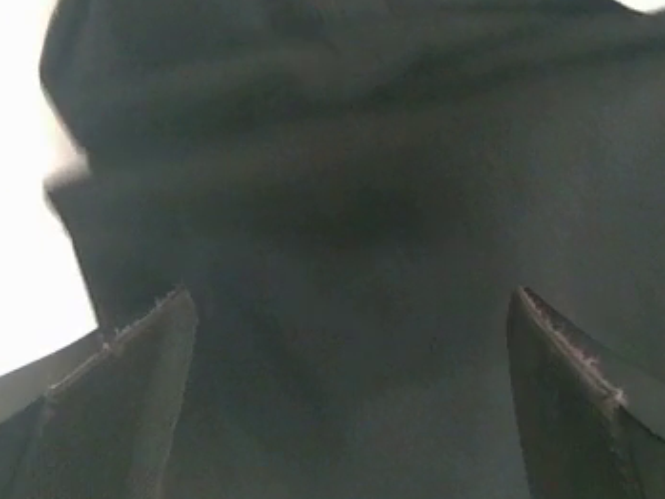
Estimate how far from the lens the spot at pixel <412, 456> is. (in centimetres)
22.1
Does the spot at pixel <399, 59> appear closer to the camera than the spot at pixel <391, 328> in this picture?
Yes.
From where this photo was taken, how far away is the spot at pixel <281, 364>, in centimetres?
19.2
